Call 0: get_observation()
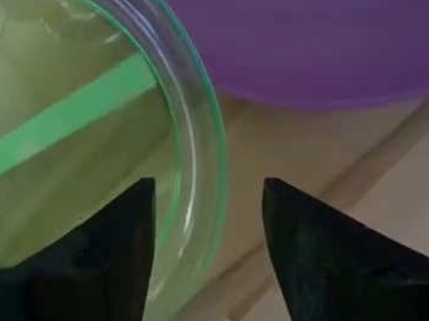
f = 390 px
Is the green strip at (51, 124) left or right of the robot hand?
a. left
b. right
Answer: a. left
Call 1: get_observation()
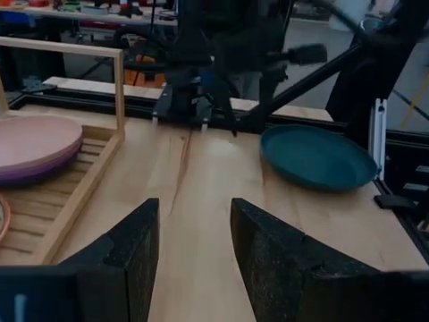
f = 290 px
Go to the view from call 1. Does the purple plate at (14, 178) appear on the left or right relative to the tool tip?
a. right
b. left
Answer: b. left
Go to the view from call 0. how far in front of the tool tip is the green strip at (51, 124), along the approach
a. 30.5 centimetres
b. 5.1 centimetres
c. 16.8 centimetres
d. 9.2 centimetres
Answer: b. 5.1 centimetres
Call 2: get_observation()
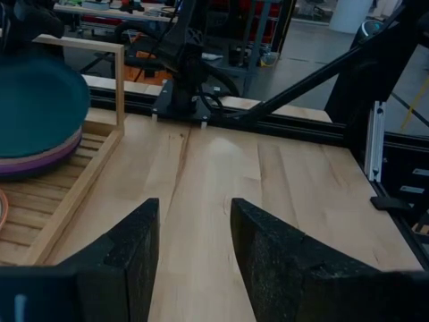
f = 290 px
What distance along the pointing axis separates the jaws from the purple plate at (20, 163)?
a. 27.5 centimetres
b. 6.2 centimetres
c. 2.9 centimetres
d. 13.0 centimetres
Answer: a. 27.5 centimetres
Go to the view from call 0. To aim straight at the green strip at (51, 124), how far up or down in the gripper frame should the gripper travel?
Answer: 0.5 centimetres up
